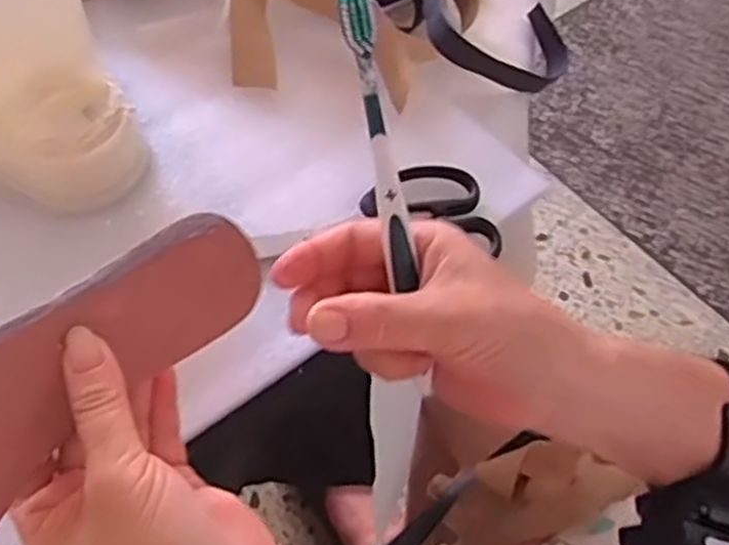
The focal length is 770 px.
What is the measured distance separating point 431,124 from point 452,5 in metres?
0.125

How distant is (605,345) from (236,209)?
0.214 meters

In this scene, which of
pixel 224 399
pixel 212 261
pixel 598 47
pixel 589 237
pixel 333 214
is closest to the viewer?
pixel 212 261

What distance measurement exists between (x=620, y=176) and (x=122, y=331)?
122.6 centimetres

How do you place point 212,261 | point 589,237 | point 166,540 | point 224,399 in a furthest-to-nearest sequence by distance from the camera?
point 589,237 > point 224,399 > point 212,261 > point 166,540

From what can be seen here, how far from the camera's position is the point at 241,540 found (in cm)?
28.9

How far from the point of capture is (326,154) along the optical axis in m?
0.475

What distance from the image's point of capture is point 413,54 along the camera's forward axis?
0.512m

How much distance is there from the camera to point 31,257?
0.419 metres

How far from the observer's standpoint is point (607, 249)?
1.311 meters

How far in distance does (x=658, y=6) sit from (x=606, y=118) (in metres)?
0.346

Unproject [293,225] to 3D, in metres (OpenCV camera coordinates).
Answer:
(-0.041, -0.027, 0.446)

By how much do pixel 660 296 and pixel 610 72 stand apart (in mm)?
471

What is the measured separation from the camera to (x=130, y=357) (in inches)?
11.95

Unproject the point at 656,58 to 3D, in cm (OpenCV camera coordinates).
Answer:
(55.2, -41.2, 152.7)

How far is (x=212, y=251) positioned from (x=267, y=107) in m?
0.198

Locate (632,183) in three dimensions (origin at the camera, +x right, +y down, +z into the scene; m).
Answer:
(0.451, -0.156, 1.384)

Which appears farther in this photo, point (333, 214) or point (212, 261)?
point (333, 214)

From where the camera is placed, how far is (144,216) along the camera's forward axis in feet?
1.457

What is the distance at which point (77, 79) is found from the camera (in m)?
0.442

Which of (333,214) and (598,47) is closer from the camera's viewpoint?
(333,214)

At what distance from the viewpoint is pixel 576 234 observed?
4.324ft

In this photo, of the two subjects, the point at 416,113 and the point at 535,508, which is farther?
the point at 535,508
